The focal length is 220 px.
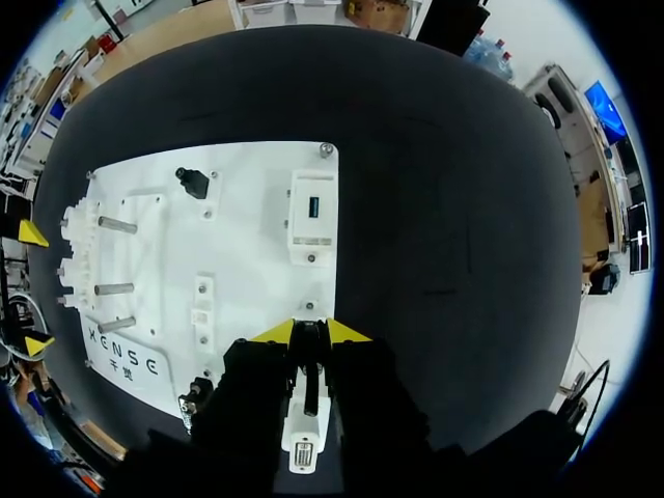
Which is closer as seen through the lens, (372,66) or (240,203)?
(240,203)

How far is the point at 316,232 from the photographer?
0.399 feet

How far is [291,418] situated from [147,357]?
0.134m

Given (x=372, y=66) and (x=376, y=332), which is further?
(x=372, y=66)

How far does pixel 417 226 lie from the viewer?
15.3 cm

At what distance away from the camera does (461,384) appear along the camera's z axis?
13.9 cm

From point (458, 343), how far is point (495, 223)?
0.368ft

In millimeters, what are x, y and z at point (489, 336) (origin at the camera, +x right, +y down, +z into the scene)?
(155, 86, 144)

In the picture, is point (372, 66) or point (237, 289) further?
point (372, 66)

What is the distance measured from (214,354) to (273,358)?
0.313ft

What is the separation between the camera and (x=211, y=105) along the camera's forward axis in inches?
6.40

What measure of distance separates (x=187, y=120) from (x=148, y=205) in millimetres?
92

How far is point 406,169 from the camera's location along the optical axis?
15.7 centimetres

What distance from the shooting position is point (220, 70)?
0.555 ft

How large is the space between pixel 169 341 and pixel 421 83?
33.8cm

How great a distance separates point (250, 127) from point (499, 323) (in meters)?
0.286

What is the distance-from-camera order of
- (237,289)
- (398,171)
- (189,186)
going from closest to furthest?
(189,186) < (237,289) < (398,171)

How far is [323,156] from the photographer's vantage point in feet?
0.484

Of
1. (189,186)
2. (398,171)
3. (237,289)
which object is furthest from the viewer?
(398,171)

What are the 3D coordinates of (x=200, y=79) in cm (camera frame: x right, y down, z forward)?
(-13.5, -18.5, 16.8)

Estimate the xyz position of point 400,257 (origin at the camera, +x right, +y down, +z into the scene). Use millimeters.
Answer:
(58, 11, 150)

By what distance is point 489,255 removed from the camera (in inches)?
5.94

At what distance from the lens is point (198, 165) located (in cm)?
14.7
